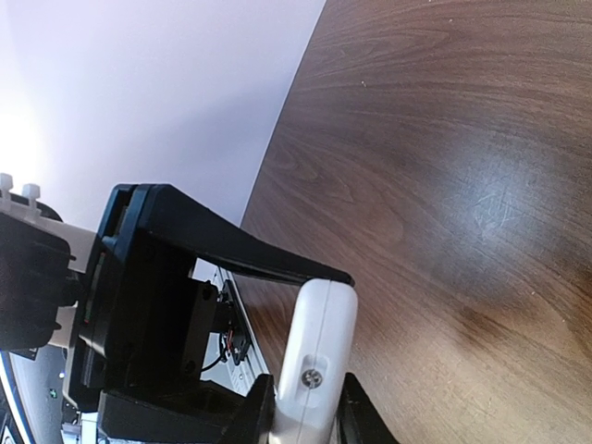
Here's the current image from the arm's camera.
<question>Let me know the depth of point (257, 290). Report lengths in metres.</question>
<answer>0.510</answer>
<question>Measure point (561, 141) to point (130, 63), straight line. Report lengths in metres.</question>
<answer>0.684</answer>
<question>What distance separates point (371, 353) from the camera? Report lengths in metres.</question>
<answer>0.257</answer>
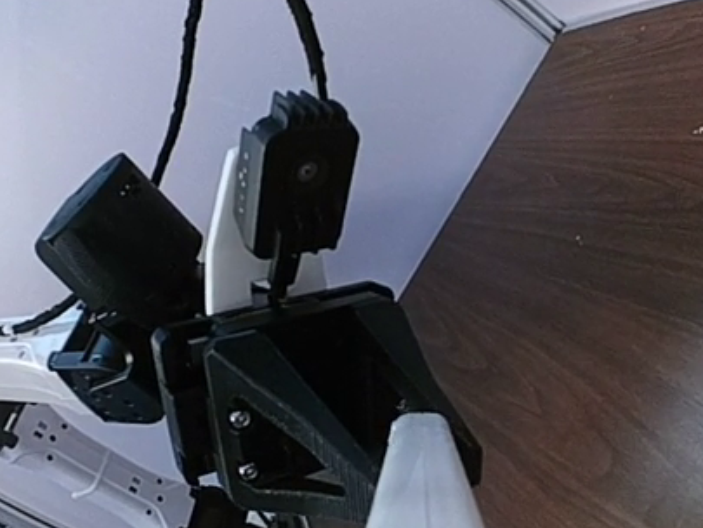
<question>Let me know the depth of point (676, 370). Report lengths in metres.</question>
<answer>0.318</answer>
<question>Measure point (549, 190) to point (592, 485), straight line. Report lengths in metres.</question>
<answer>0.316</answer>
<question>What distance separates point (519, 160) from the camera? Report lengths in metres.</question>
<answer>0.646</answer>
